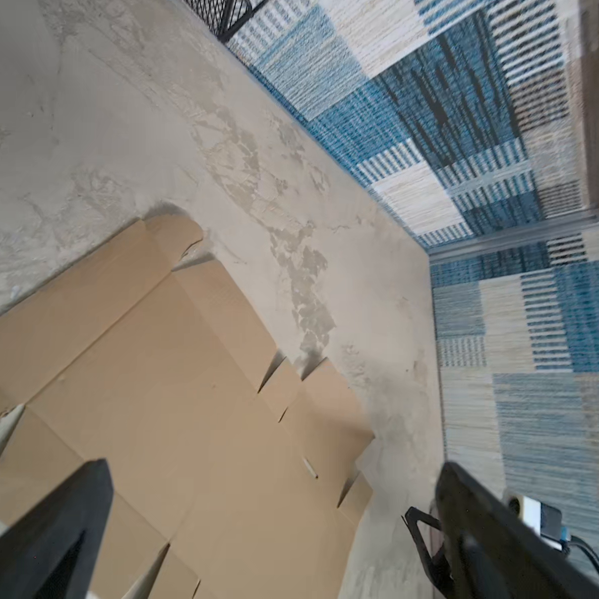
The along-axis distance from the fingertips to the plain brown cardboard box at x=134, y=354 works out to 15.6 cm.
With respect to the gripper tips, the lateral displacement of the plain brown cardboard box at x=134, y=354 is 11.1 cm to the left.
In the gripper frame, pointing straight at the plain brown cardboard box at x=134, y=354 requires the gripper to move down.
